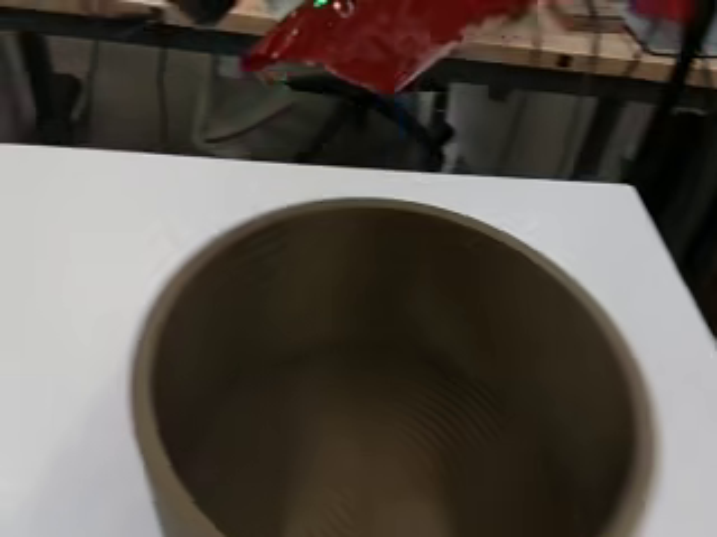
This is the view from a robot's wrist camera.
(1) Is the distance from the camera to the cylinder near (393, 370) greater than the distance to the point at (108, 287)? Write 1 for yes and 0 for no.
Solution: 0
